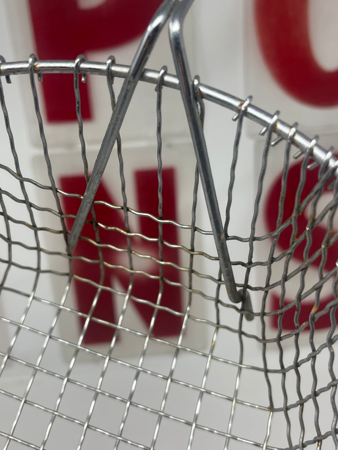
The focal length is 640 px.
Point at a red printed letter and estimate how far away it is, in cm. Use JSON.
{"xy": [121, 258], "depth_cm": 62.4}
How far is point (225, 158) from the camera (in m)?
0.584
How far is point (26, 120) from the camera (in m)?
0.572
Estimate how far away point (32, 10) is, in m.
0.544
